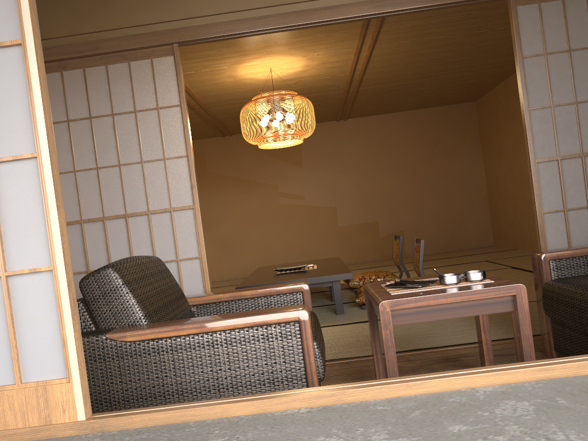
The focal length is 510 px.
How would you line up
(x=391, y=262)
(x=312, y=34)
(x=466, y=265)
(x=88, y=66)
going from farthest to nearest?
1. (x=391, y=262)
2. (x=466, y=265)
3. (x=312, y=34)
4. (x=88, y=66)

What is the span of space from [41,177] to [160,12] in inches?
80.8

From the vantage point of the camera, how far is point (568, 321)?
220 cm

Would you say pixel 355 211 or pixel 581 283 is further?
pixel 355 211

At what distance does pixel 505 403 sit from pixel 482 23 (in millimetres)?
4665

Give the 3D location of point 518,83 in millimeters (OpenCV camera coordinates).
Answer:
(1274, -834, 2885)

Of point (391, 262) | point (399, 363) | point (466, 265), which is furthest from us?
point (391, 262)

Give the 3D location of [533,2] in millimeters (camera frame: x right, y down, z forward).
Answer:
(1345, -1286, 2863)

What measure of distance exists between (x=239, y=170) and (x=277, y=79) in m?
3.17

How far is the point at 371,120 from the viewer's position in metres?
8.78

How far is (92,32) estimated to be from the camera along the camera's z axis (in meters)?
2.97

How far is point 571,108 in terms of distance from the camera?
3283 mm

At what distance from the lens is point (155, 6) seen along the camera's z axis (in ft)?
9.76

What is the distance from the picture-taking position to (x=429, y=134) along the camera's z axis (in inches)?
345

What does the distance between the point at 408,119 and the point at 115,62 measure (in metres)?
6.61

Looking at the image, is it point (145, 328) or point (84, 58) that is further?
point (84, 58)

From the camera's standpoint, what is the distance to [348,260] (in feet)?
29.0

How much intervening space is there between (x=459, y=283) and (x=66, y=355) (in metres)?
1.44

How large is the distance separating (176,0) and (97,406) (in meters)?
2.29

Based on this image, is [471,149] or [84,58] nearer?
[84,58]

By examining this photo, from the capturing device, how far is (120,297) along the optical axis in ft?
6.23

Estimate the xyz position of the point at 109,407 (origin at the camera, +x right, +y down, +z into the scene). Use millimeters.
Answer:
(-645, 620, 1780)

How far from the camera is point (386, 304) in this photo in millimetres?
1871
